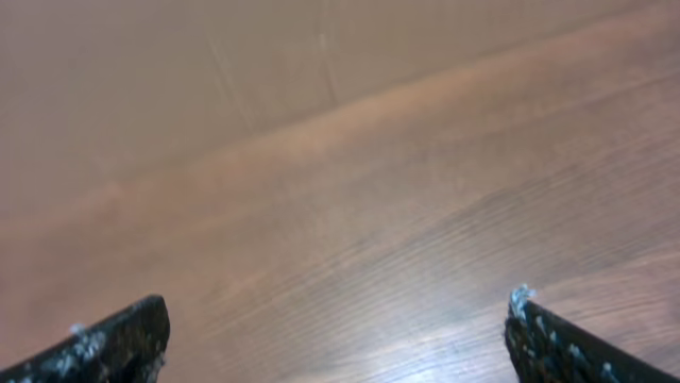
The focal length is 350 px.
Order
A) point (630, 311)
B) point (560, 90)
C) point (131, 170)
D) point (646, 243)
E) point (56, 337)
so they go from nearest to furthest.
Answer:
1. point (630, 311)
2. point (646, 243)
3. point (56, 337)
4. point (560, 90)
5. point (131, 170)

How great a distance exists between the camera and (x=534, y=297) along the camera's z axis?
334 mm

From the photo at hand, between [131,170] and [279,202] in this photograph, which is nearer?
[279,202]

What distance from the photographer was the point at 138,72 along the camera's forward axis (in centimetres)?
45.5

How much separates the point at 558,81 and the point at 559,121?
0.288ft

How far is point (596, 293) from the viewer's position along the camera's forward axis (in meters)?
0.326

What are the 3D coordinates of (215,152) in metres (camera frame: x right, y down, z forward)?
(-0.200, -0.063, 0.549)

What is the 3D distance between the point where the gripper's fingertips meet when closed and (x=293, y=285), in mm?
305

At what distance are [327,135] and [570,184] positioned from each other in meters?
0.322

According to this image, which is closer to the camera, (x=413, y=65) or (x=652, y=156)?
(x=652, y=156)

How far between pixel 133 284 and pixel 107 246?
87 millimetres

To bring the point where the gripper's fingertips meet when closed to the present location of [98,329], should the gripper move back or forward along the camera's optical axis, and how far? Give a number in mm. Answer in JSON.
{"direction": "back", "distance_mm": 26}

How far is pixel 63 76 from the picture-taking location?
43.4cm

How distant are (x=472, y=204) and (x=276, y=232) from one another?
24.0cm

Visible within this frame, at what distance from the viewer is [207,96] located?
50.4 centimetres

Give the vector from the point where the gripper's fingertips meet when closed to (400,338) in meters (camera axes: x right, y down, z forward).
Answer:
(0.058, 0.108, 0.238)

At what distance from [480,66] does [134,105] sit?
531mm

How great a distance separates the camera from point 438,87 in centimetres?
54.4

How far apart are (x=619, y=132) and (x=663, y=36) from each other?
232 millimetres

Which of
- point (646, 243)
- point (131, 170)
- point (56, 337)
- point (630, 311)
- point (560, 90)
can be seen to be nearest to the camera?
point (630, 311)

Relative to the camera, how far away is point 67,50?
1.359 ft

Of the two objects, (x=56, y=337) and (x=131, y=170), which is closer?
(x=56, y=337)

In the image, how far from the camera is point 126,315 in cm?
7.7

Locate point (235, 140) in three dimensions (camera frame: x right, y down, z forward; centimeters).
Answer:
(-17.0, -8.2, 55.5)

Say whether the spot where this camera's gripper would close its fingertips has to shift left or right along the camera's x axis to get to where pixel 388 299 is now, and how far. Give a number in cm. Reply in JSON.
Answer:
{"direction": "right", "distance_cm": 5.0}

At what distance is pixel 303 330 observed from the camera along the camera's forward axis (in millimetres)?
355

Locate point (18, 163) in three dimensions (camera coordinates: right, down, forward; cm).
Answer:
(-47.6, -4.3, 50.5)
